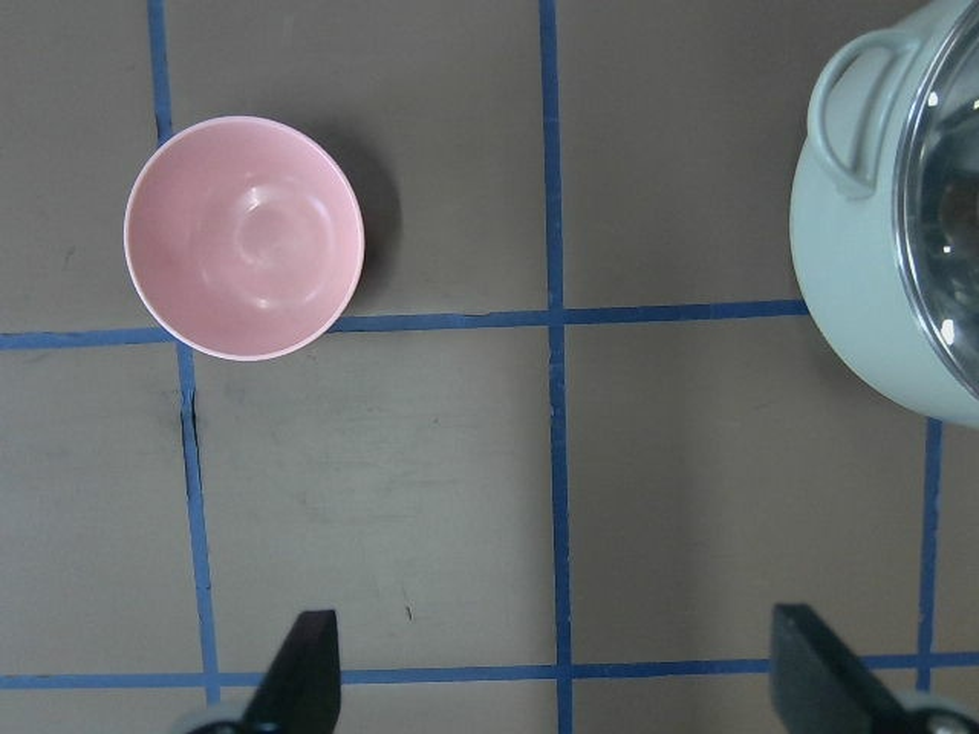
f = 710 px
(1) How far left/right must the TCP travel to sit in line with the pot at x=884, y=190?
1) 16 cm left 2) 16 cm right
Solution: 2
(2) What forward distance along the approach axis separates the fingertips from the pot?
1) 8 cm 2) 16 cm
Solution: 2
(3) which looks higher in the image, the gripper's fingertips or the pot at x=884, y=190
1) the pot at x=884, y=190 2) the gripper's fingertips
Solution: 1
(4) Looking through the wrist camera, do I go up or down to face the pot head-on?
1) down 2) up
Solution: 2
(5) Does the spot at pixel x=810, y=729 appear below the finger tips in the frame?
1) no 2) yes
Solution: 2
